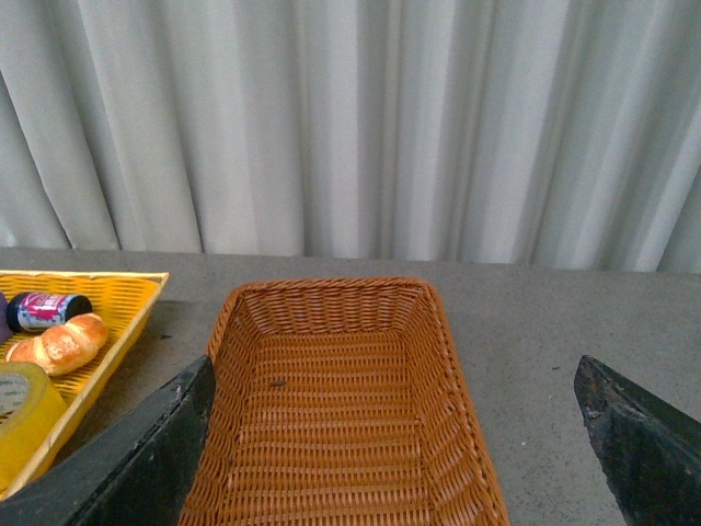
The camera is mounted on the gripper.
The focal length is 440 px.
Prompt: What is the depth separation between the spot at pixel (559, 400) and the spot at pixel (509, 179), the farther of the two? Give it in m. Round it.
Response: Approx. 0.19m

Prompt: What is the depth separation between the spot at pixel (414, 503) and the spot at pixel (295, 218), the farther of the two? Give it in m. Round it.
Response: Approx. 0.36m

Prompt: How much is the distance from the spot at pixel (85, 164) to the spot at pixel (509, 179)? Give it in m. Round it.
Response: Approx. 0.65m

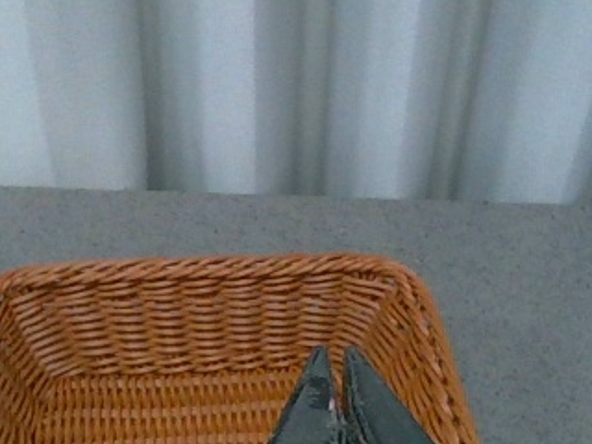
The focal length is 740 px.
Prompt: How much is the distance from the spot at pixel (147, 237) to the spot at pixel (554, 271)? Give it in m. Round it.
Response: Approx. 0.30m

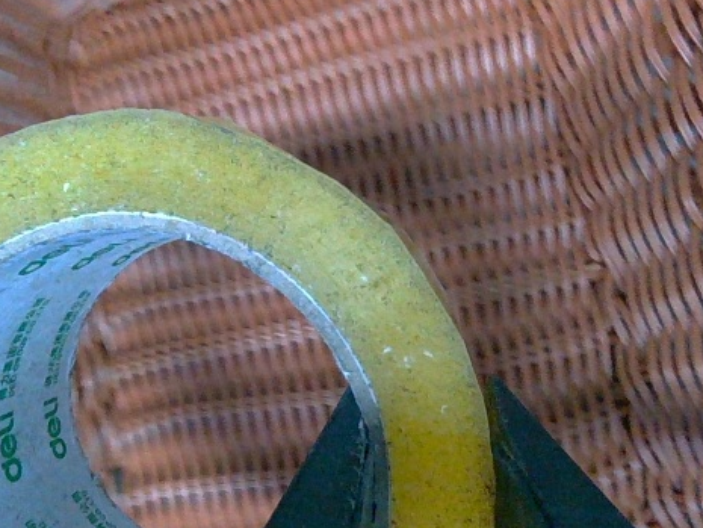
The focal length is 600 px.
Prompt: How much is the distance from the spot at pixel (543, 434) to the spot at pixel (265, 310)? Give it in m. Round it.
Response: Approx. 0.14m

